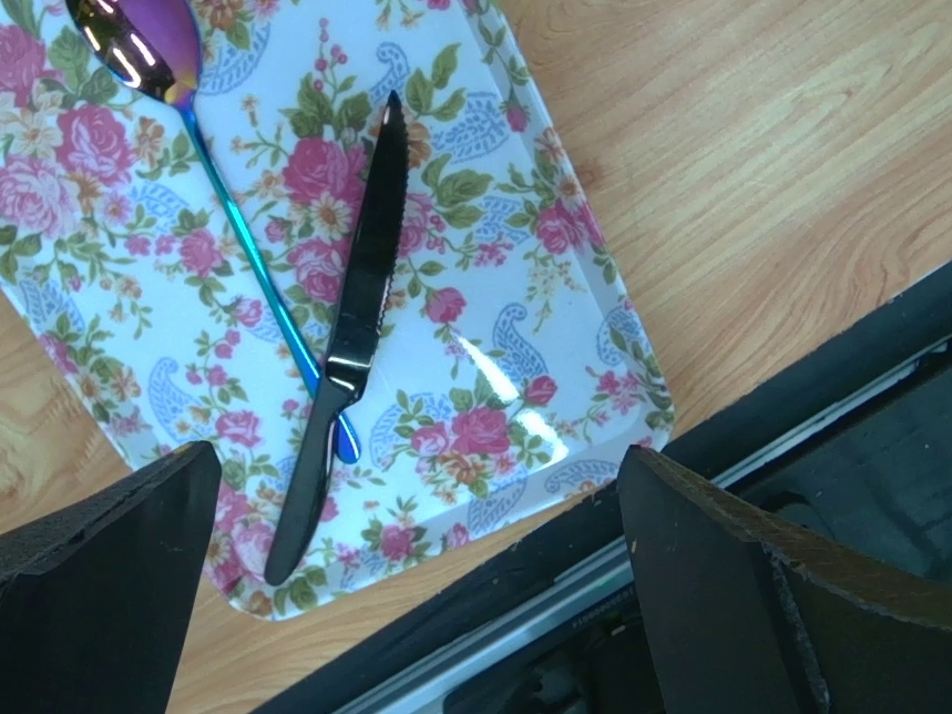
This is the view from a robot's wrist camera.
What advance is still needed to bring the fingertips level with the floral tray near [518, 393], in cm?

10.7

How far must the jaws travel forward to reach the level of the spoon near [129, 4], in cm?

15.9

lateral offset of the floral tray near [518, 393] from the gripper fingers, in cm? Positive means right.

+4.0

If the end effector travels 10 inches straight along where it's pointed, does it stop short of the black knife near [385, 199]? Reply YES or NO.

NO

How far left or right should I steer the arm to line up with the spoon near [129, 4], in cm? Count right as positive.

-9.6

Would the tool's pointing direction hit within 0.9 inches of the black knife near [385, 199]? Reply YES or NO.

NO

